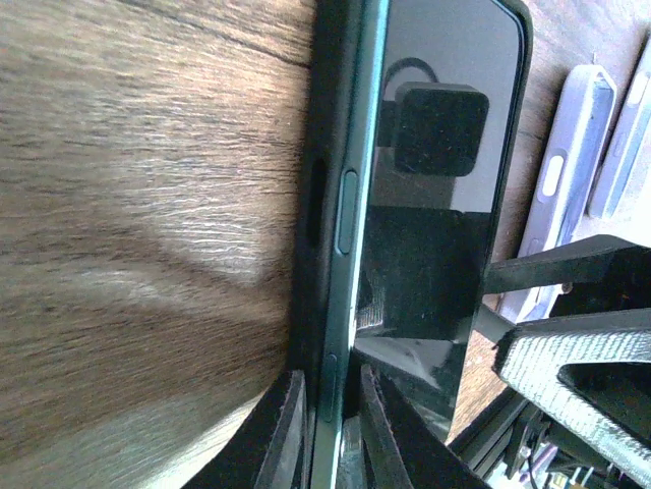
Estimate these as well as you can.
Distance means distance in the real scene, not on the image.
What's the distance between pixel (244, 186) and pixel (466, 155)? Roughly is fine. It comes to 7 centimeters.
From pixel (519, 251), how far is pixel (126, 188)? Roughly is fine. About 20 centimeters apart.
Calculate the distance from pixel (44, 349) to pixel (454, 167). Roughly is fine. Roughly 10 centimeters.
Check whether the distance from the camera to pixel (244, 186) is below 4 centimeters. no
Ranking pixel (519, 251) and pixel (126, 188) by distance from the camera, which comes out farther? Pixel (519, 251) is further.
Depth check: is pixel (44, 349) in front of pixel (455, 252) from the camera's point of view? yes
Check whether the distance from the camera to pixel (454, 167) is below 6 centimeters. no
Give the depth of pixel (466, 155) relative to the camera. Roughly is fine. I'd say 11 centimeters.
